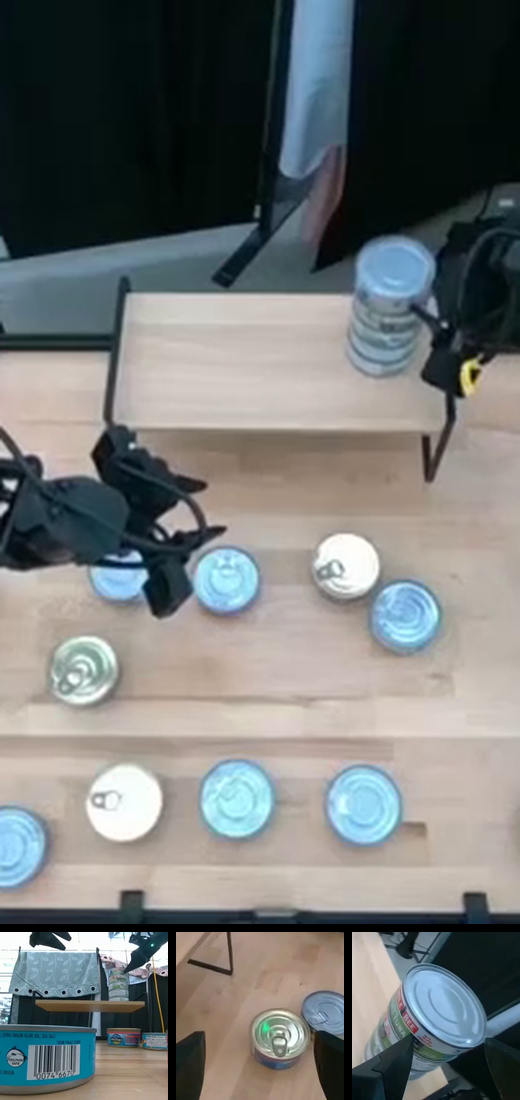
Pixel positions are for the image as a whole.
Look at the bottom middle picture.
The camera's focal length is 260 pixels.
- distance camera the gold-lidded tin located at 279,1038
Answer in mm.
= 372
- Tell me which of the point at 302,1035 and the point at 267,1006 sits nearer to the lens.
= point at 302,1035
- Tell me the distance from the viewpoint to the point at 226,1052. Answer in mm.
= 398
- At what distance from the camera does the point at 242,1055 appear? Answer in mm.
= 397
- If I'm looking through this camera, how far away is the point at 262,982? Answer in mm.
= 488
